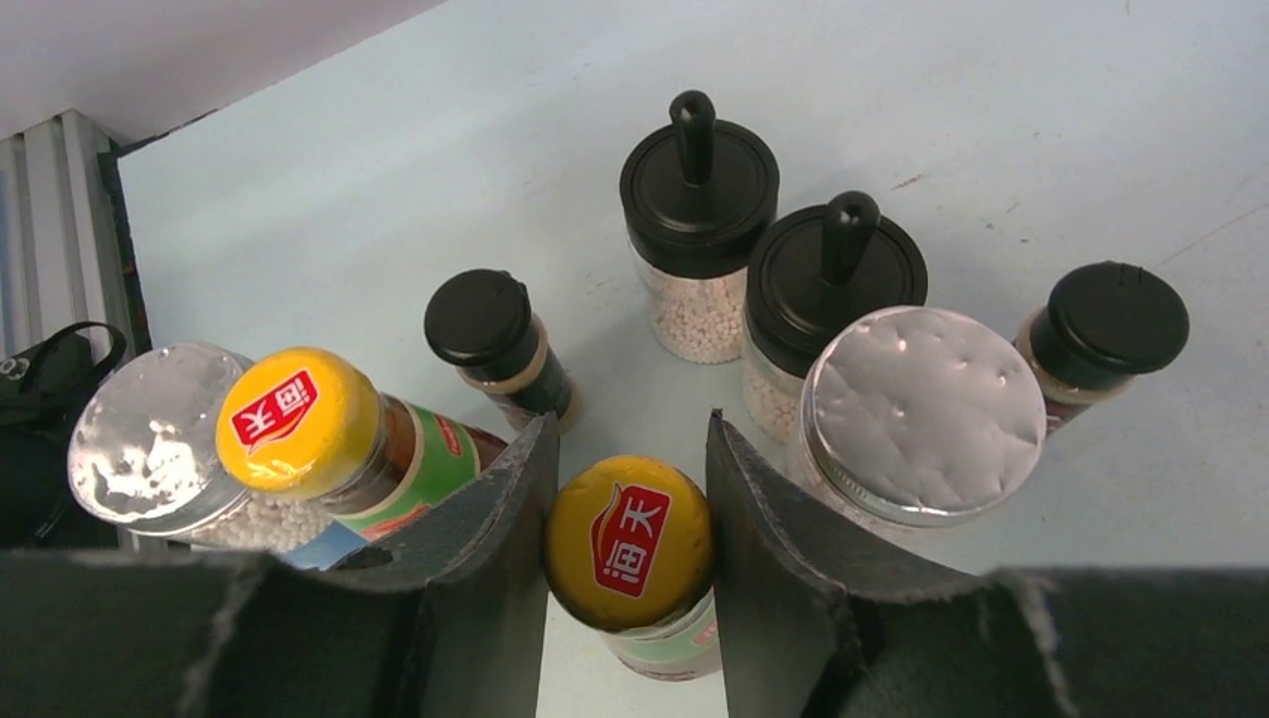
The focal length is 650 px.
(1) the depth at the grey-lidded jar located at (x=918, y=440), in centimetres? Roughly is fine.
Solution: 16 cm
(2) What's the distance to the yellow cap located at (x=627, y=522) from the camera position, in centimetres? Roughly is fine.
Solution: 12 cm
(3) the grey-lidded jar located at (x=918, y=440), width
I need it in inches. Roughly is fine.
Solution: 2 in
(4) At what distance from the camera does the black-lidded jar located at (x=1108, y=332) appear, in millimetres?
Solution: 207 mm
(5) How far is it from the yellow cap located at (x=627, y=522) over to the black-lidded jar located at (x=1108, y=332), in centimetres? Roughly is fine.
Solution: 18 cm
